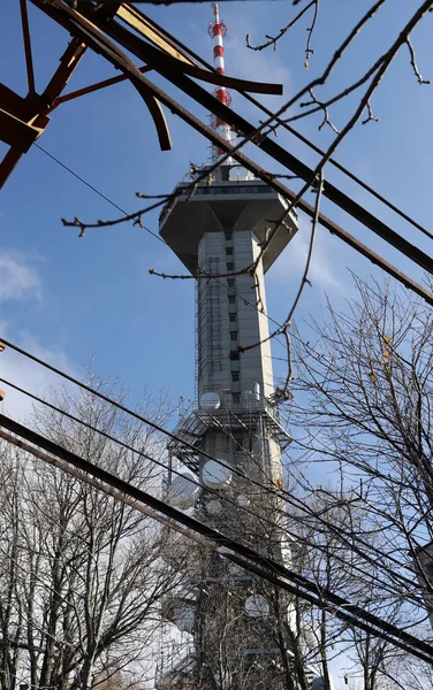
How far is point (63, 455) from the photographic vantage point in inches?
164

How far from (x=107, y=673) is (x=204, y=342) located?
34523mm

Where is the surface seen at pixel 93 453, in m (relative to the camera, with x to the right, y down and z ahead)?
(-2.79, 2.47, 13.41)

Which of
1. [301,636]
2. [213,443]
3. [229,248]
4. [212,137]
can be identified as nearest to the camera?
[212,137]

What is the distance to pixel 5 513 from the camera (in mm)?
13062

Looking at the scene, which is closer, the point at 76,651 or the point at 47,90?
the point at 47,90

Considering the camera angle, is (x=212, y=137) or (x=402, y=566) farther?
(x=402, y=566)

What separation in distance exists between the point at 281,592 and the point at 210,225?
4054cm

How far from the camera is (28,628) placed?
40.5ft

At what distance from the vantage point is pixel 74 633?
39.3ft

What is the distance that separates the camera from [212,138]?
3.32m

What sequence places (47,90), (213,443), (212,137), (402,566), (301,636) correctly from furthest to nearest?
1. (213,443)
2. (301,636)
3. (402,566)
4. (47,90)
5. (212,137)

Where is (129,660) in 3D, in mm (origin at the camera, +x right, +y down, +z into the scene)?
(-1762, 6406, 11961)

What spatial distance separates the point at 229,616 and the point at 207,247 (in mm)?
33891

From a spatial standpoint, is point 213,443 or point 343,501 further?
point 213,443

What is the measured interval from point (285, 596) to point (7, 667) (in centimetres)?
698

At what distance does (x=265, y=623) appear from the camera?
1662 cm

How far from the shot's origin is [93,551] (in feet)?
38.2

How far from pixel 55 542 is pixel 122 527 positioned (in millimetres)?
1504

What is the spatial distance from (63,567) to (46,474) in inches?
82.9

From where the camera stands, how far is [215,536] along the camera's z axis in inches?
179

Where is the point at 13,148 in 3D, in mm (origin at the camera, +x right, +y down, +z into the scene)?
(-1684, -1627, 4891)

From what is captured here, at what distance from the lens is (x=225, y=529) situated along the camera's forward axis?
17.0 meters
